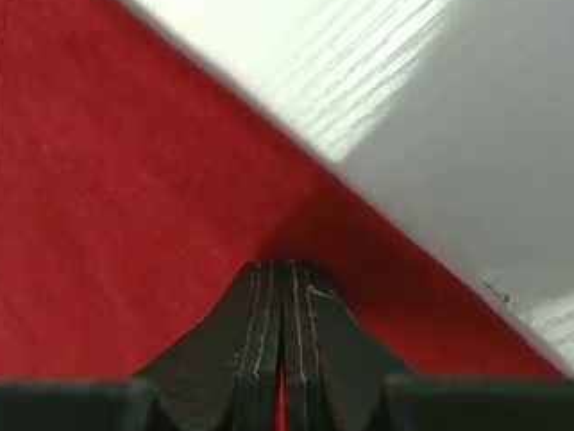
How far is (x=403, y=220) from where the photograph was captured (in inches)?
5.28

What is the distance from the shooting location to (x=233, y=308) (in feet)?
0.36

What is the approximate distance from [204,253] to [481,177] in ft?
0.20

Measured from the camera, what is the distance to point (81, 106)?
0.500 ft

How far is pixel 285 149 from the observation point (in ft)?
0.44

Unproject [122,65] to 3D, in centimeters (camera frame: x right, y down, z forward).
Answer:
(-3.4, -3.1, 14.2)

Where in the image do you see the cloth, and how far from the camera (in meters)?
(75, 181), 0.164 meters

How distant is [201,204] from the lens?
0.482ft

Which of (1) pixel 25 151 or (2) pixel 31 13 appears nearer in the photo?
(2) pixel 31 13

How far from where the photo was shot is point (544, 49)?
105mm

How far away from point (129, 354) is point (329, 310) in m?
0.09

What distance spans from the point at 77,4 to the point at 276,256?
0.216 ft

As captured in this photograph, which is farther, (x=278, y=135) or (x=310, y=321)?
(x=278, y=135)

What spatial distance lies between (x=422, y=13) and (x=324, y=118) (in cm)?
2.8

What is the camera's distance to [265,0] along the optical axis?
0.12 metres

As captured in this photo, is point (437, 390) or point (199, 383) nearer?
point (437, 390)

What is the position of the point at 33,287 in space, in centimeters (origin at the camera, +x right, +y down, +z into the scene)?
(-6.8, 1.9, 19.2)

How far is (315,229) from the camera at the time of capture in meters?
0.14
